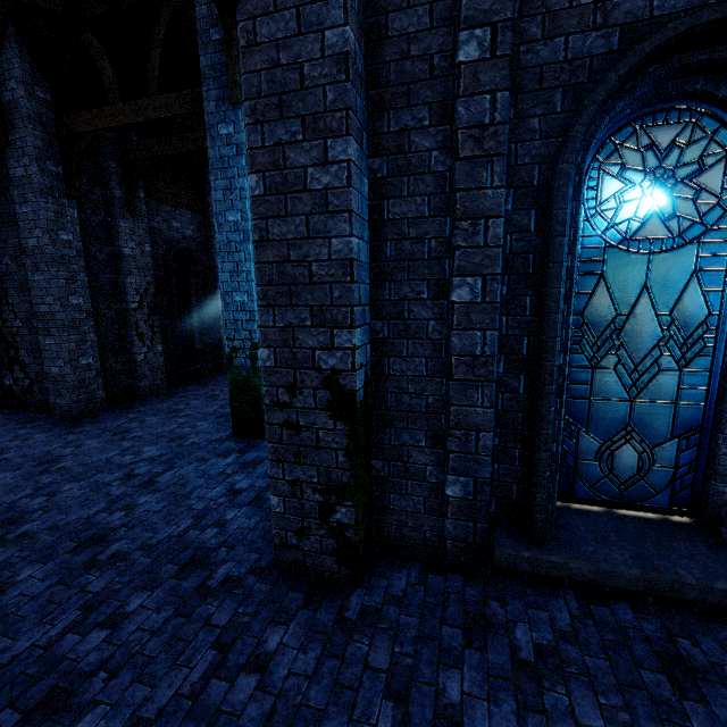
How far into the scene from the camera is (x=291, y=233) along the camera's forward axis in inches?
126

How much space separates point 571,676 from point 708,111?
4.63m

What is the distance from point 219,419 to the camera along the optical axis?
8.84 m

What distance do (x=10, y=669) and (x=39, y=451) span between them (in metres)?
5.58

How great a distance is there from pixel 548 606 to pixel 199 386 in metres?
11.5

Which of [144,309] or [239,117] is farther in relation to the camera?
[144,309]

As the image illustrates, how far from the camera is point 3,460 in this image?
267 inches

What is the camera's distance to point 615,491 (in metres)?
3.69

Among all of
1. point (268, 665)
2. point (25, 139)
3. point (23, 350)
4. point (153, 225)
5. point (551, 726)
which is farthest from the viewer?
point (153, 225)

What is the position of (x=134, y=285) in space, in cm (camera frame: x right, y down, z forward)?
(-652, -222, 1036)

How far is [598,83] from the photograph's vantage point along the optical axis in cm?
268

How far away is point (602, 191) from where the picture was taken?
3.27m

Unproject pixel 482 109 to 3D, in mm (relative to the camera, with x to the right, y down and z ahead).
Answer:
(984, -2103, 3012)

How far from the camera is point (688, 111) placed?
9.87ft

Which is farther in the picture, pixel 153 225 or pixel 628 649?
pixel 153 225

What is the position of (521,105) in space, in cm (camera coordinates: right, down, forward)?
(130, -212, 299)

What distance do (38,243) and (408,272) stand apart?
9.34 m

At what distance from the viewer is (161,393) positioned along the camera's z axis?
11.4 meters

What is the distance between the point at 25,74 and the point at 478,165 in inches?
407

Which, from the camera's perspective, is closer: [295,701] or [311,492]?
[295,701]

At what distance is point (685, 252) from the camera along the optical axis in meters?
3.18

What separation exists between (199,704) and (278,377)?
8.28ft

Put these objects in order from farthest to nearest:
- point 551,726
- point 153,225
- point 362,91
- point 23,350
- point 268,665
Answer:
1. point 153,225
2. point 23,350
3. point 362,91
4. point 268,665
5. point 551,726
